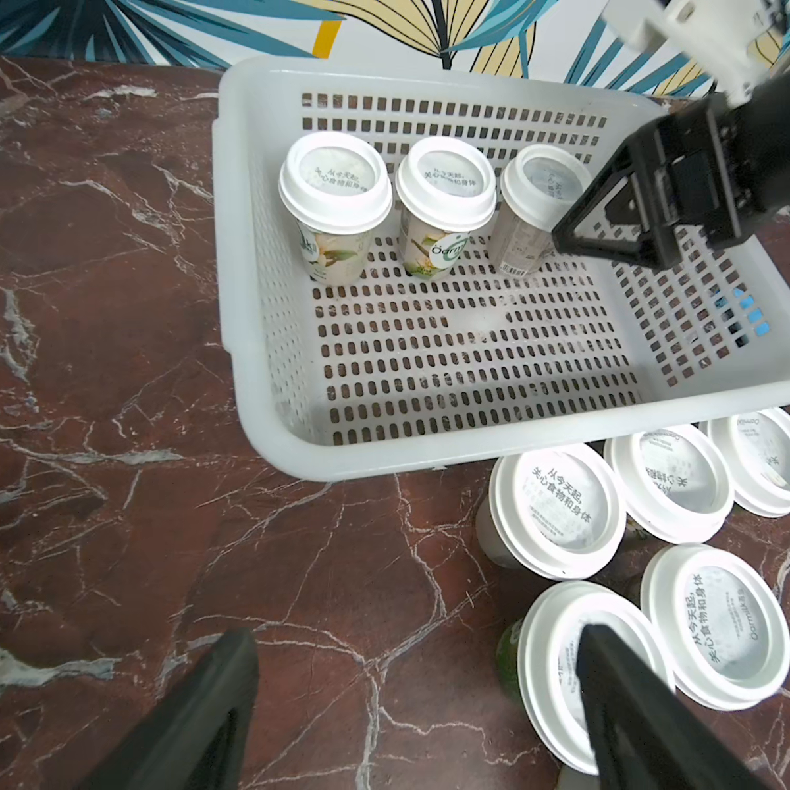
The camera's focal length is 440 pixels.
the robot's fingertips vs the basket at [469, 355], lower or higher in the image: Lower
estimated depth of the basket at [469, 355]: 34.3 cm
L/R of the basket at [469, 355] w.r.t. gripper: Right
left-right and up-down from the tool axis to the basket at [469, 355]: Right: 4.2 cm / down: 4.3 cm
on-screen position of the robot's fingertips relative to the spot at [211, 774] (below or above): Above
